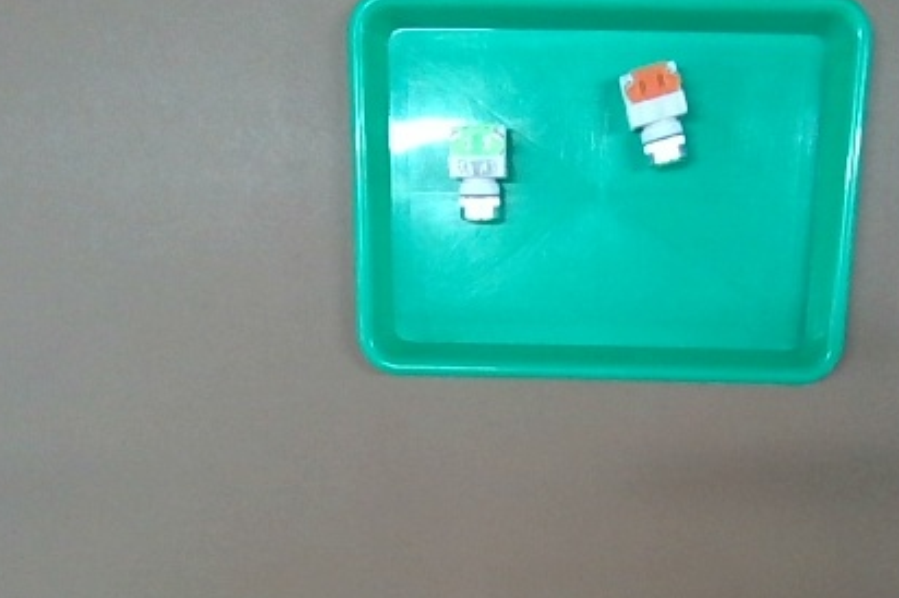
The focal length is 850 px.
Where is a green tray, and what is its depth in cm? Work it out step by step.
Position in the image: (694, 271)
Opposite edges: (357, 182), (856, 188)
Span in pixels = sqrt((856 - 357)^2 + (188 - 182)^2) = 499 px
Real span ≈ 33.4 cm
Depth = focal length * real span / span in pixels = 850 * 33.4 / 499 = 56.9 cm
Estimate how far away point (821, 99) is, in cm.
56.9
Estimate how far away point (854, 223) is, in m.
0.566
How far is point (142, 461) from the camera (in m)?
0.638
